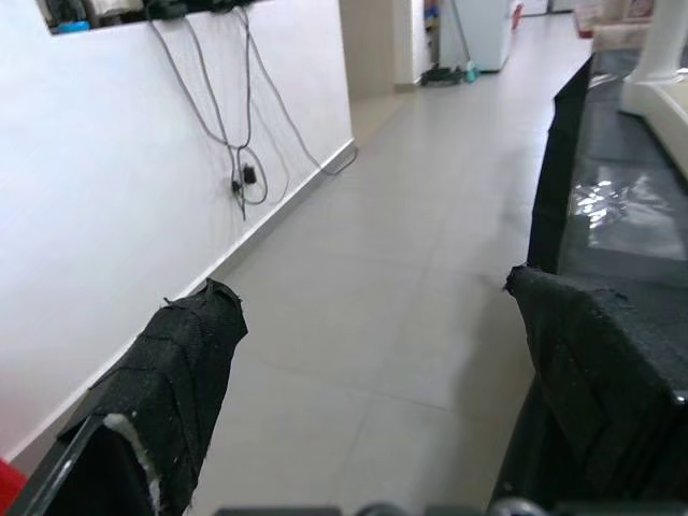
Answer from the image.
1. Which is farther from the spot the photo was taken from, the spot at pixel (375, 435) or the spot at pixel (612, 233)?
The spot at pixel (375, 435)
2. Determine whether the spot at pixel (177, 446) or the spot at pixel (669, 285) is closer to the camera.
The spot at pixel (177, 446)
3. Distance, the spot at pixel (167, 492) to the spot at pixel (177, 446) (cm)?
0.7cm
